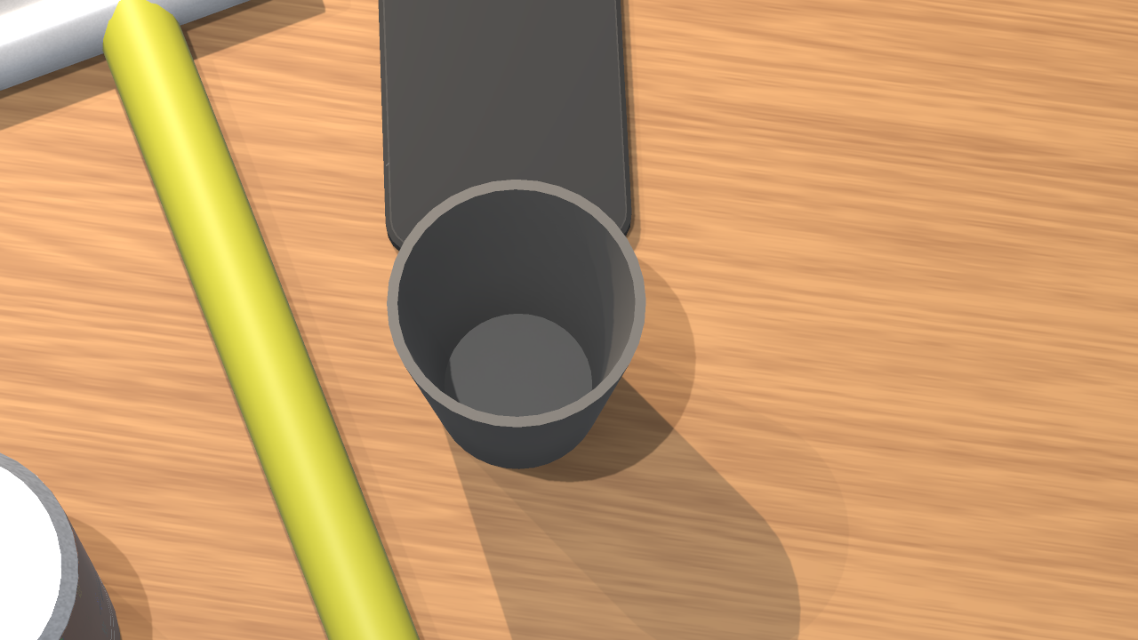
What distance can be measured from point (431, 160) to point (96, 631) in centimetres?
18.9

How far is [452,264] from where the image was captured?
105.0cm

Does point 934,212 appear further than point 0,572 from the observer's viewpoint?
Yes

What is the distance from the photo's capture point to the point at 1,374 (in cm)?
109.6

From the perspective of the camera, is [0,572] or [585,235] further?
[585,235]

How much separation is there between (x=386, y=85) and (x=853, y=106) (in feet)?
0.476

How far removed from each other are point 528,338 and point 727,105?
0.099m

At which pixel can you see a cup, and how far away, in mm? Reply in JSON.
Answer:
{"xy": [516, 317], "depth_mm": 1098}

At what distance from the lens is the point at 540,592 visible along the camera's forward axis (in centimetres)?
107.8

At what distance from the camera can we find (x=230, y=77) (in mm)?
1124

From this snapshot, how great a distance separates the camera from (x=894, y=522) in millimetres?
1085

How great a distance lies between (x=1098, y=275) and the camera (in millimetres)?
1107

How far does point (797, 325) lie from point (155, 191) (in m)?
0.202

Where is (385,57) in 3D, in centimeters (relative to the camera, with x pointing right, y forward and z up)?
(-5.7, 111.8, 8.1)

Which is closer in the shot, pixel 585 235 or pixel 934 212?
pixel 585 235

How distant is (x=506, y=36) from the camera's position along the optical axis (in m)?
1.120

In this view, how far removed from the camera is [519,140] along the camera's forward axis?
3.642 ft

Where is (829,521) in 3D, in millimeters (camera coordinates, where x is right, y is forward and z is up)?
(78, 1084, -60)
